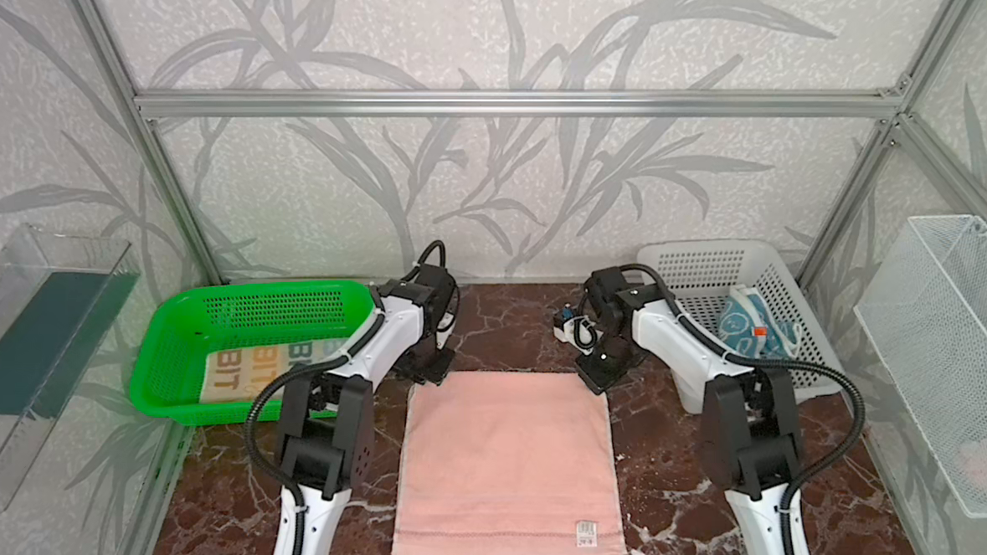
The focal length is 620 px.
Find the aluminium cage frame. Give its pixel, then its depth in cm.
(154, 108), 95.5 cm
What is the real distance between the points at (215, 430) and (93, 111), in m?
0.517
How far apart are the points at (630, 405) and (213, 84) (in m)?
0.849
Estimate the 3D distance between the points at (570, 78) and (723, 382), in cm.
56.5
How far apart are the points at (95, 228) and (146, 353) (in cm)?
21.6
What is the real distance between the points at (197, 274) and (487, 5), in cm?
74.2
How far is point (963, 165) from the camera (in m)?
0.877
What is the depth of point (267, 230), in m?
1.183
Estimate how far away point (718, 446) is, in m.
0.659
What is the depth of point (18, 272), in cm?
75.5
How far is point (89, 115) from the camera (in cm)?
89.0
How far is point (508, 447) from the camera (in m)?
0.989
